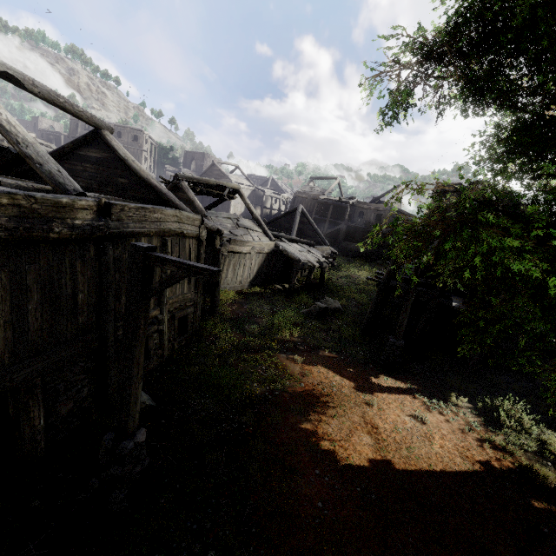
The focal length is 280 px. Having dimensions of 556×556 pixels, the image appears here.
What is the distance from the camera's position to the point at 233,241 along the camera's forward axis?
16.5 meters

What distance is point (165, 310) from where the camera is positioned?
8977 mm

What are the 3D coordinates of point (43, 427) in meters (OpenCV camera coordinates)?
(-4.58, 2.92, 5.42)

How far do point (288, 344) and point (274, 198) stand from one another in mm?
43023

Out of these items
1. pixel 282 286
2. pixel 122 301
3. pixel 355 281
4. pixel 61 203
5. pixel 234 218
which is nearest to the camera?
pixel 61 203

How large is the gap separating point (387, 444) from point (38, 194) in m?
9.93

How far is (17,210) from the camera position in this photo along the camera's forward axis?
441cm

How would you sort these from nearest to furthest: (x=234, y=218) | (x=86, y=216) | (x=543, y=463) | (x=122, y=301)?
(x=86, y=216), (x=122, y=301), (x=543, y=463), (x=234, y=218)

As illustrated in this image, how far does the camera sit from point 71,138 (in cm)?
4334

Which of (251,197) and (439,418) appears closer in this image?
(439,418)

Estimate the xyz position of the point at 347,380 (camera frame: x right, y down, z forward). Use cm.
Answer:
(265, 387, 1055)

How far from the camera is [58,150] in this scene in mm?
10906

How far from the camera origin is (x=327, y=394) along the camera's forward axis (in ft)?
30.9

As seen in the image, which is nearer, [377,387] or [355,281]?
[377,387]

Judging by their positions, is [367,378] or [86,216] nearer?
[86,216]

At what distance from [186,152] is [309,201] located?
36056mm

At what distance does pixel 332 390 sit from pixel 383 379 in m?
2.66

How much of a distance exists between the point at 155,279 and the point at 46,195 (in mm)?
3801

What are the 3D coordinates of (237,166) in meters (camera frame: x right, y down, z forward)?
(-6.97, -19.26, 47.97)

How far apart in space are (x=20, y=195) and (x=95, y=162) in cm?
783

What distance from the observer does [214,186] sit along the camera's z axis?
19.5m

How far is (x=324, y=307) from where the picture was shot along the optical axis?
16.5 metres

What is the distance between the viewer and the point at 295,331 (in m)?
13.2
